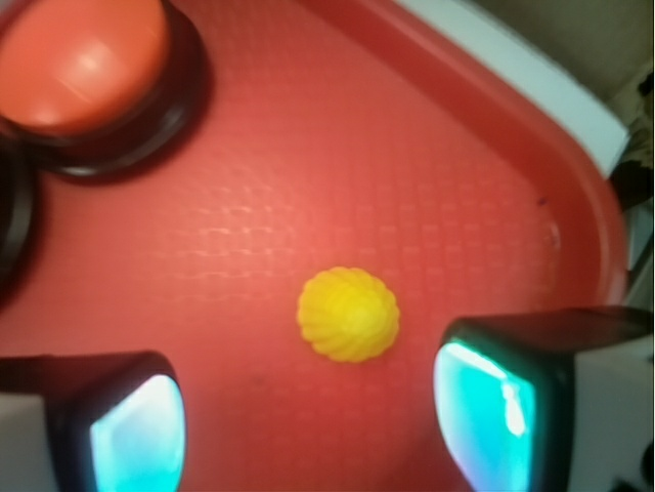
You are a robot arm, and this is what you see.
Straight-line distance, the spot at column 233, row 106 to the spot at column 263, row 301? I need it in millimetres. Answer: 81 mm
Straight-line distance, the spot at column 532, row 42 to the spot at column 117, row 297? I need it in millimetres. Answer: 217 mm
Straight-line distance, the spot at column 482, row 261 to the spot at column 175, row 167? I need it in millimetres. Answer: 125 mm
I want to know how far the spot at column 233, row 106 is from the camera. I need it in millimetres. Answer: 139 mm
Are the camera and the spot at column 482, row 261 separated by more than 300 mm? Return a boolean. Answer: false
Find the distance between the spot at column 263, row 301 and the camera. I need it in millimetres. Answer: 123 mm
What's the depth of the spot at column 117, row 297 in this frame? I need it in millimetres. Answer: 123 mm
